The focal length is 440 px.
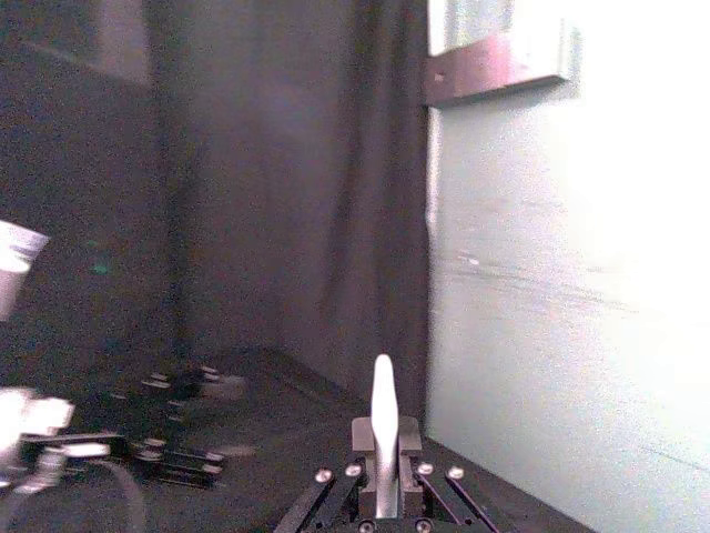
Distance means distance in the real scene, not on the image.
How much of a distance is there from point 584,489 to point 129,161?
87.8 centimetres

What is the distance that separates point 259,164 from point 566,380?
62.7cm

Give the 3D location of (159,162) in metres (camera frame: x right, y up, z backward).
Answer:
(-0.315, 0.169, -0.702)

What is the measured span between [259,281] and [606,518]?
26.83 inches

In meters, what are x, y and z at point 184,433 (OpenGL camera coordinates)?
(-0.207, -0.203, -0.530)

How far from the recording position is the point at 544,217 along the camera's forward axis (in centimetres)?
69.9

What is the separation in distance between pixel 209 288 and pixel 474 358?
506 mm

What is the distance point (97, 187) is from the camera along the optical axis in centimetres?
66.4

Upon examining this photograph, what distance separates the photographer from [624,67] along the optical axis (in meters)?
0.592

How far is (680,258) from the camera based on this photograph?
1.838 ft

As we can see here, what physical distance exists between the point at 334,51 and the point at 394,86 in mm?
126

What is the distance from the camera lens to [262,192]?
2.581 feet

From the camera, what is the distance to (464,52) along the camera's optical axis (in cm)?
74.7

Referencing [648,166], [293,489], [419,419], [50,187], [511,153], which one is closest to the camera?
[293,489]

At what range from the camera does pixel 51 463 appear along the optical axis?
290 millimetres

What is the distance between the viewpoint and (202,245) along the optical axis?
761mm

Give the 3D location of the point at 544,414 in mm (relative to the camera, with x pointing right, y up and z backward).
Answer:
(316, -245, -723)

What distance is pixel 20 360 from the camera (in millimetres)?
657

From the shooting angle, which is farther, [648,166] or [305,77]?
[305,77]

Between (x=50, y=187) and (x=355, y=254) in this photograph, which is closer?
(x=50, y=187)

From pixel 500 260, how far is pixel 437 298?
0.165 meters

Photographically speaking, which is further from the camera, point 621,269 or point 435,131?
point 435,131

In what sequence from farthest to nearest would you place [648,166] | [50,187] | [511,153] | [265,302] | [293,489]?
1. [265,302]
2. [511,153]
3. [50,187]
4. [648,166]
5. [293,489]
